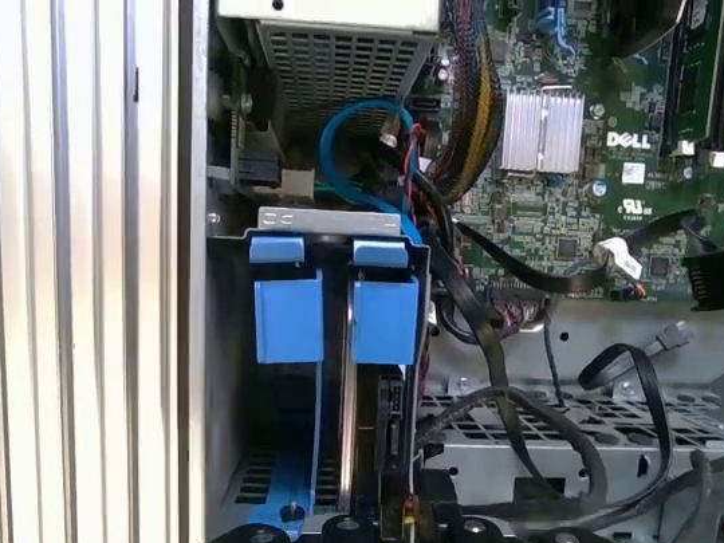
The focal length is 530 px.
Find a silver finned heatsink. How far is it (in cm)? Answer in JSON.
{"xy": [542, 126], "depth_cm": 28.9}
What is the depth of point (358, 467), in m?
0.181
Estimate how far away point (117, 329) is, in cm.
32.3
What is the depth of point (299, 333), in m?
0.167
